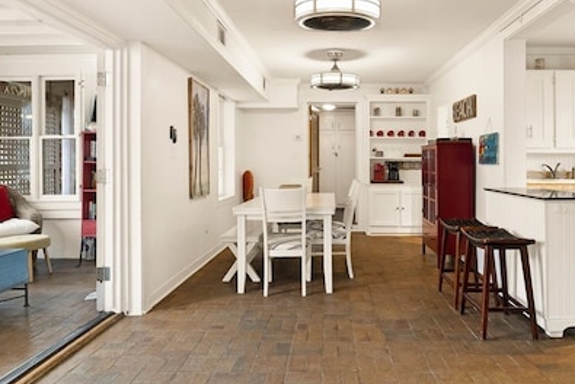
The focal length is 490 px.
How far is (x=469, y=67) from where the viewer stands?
5.91 meters

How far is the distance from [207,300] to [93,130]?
8.82 ft

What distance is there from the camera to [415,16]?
4.55 meters

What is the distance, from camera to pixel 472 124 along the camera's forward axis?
5771 mm

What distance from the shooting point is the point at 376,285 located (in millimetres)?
4844

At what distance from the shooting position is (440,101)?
24.8ft

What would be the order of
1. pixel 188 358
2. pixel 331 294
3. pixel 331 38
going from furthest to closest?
pixel 331 38, pixel 331 294, pixel 188 358

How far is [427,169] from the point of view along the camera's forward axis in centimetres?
654

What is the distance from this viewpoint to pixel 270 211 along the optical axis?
4495 mm

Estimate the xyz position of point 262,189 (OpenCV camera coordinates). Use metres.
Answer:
(-0.22, -0.03, 4.56)

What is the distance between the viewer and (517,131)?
4658mm

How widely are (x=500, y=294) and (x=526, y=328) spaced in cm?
63

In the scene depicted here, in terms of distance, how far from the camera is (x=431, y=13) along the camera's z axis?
446cm

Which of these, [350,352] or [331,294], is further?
[331,294]

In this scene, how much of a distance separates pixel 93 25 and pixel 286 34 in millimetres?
2277

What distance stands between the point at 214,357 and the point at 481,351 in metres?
1.68

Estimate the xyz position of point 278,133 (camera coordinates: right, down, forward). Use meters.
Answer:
(-0.14, -1.05, 8.65)

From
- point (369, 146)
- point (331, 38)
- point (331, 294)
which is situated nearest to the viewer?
point (331, 294)

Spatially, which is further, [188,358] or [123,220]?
[123,220]

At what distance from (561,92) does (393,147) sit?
3.40 metres

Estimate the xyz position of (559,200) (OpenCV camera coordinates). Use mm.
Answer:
(1889, 56, 3268)

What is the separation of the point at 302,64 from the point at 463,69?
2.22m

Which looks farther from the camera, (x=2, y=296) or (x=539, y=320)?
(x=2, y=296)
